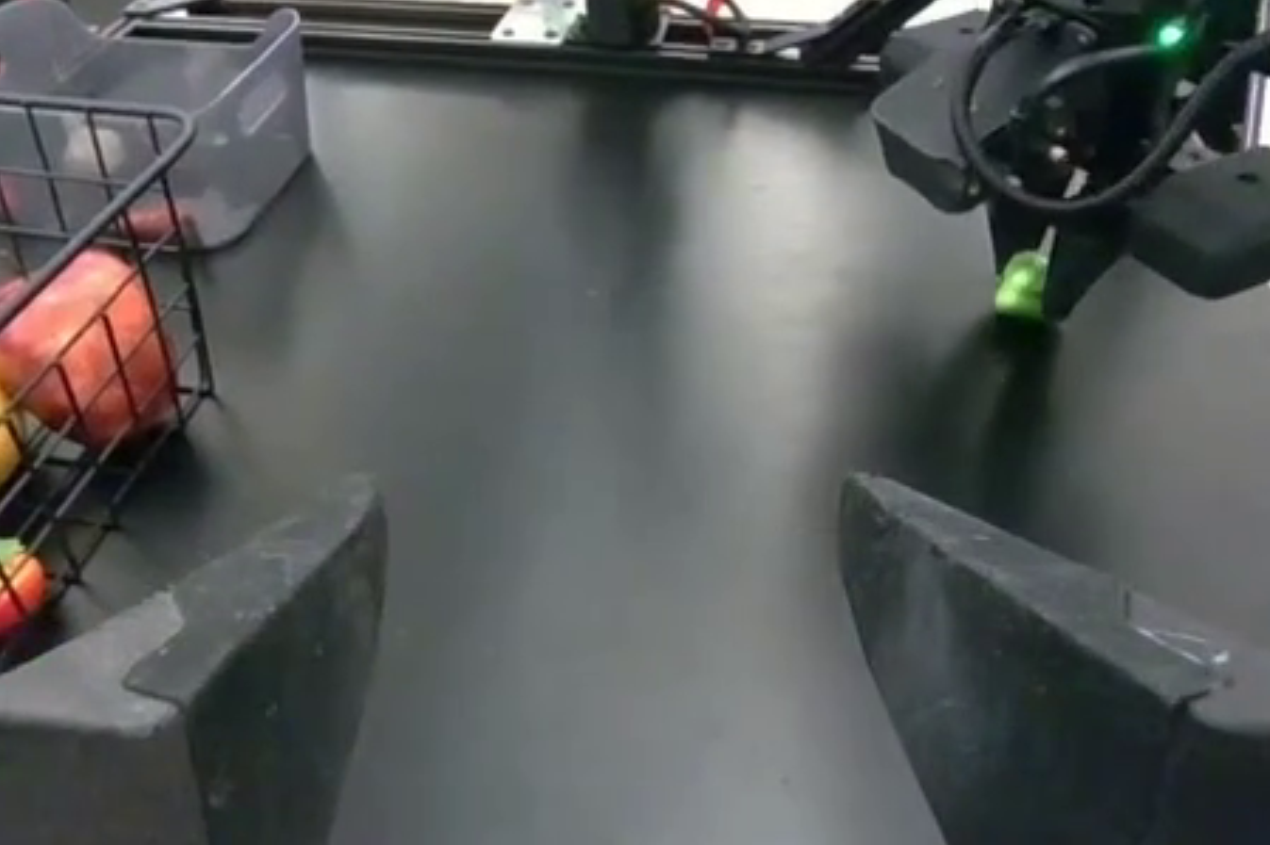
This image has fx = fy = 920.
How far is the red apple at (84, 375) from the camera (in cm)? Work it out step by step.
Actual span ≈ 5.9 cm
Opposite edges: (41, 419), (153, 307)
Apparent span = √((153 − 41)² + (419 − 307)²) = 158 px
Distance from the camera = focal length × actual span / apparent span = 920 × 5.9 / 158 = 34.4 cm
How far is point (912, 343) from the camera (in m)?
0.418
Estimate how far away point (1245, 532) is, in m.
0.334
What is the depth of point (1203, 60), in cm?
32.7
